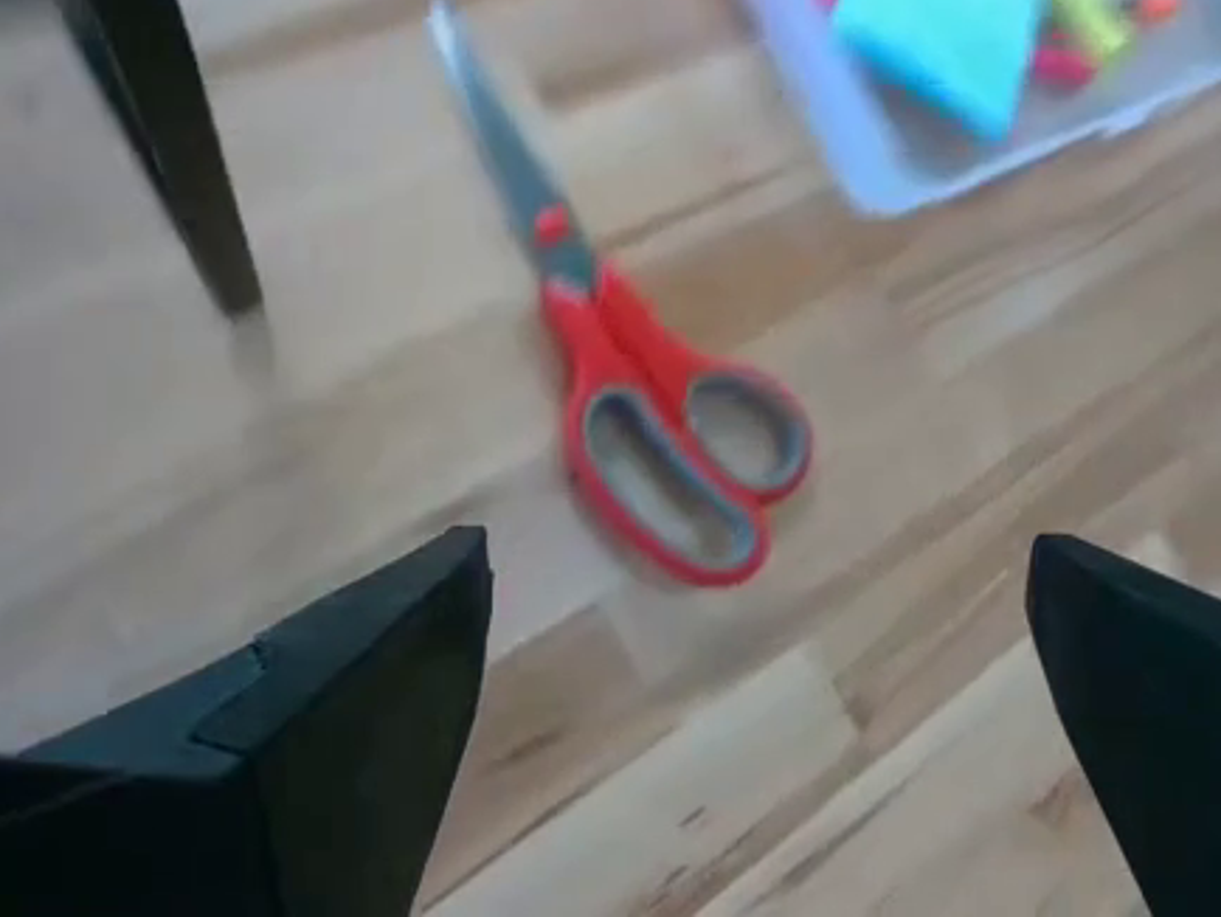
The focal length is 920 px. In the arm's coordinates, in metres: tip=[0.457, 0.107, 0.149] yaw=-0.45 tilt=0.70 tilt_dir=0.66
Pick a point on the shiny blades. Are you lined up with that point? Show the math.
Shiny blades: pixel (499, 142)
Where the gripper would land, going straight down: (536, 631)
Gap right in the picture ≈ -0.019 m
Gap up in the picture ≈ 0.146 m
Picture right, in the arm's axes = (cos(yaw), sin(yaw)) = (cos(-0.45), sin(-0.45)) = (0.900, -0.435)
Picture up, in the arm's axes = (-sin(yaw), cos(yaw)) = (0.435, 0.900)
Move = gap right · picture right + gap up · picture up = -0.019 · (0.900, -0.435) + 0.146 · (0.435, 0.900) = (0.046, 0.140) m
Target = tip + move = (0.457, 0.107) + (0.046, 0.140) = (0.503, 0.247) m
Length of the move = √(0.046² + 0.140²) = 0.147 m
Lined up (within 0.02 m)? 0.147 ≥ 0.02, so no
